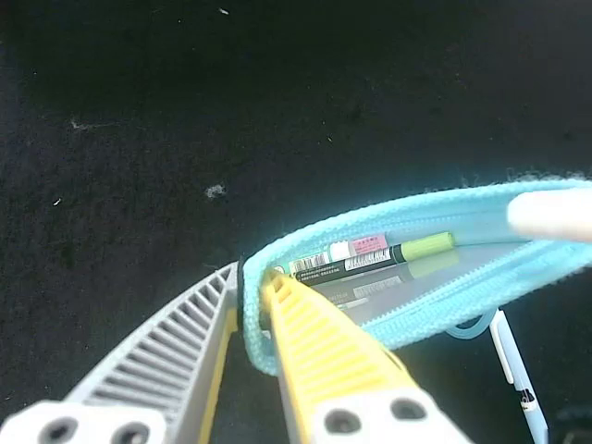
Operator: Estimate how far from the lens the green-tipped marker located at column 388, row 252 is. (in inches)
Robot: 7.1
Operator: Estimate, in the real 3D scene, the distance from the spot at pixel column 412, row 311 to the green-tipped marker located at column 388, row 252. (in inches)
Robot: 1.2
Operator: I want the one farther from the camera, the spot at pixel column 343, row 420 or the spot at pixel column 376, row 257.
Robot: spot at pixel column 376, row 257
Operator: Please estimate how far the spot at pixel column 376, row 257 lies from the spot at pixel column 407, row 252. (in inches)
Robot: 0.5
Operator: At what distance from the camera does the spot at pixel column 339, row 264 appear in inches?
Robot: 7.1
